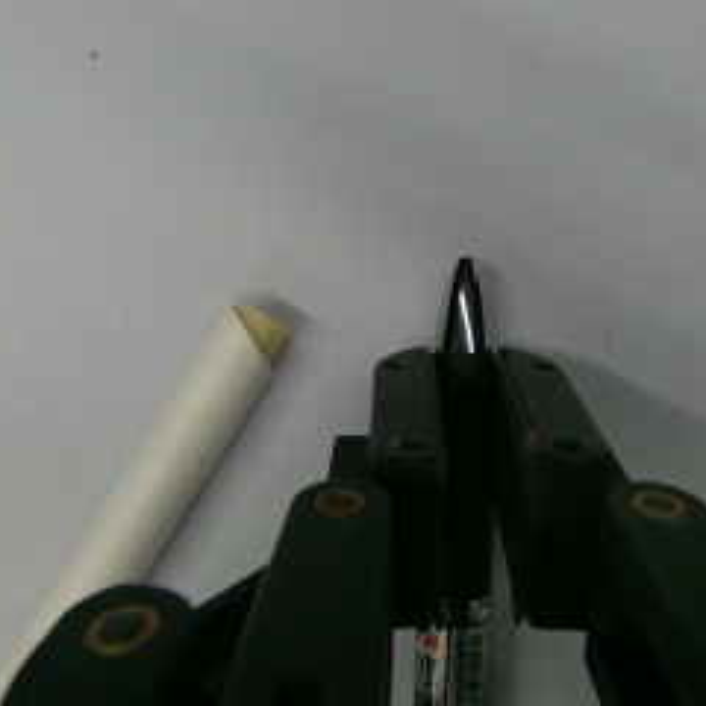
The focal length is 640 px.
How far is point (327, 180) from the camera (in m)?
0.12
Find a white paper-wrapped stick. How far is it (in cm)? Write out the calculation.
Pixel: (195, 428)
Edges: (109, 500), (168, 537)
Size in pixels = √((168 - 109)² + (537 - 500)²) = 70 px
Real size ≈ 1.2 cm
Depth = focal length · real size / size in pixels = 640 · 1.2 / 70 = 11.0 cm
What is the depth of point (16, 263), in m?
0.12
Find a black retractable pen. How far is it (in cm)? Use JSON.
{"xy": [466, 525], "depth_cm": 9.1}
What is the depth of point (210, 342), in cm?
11.1
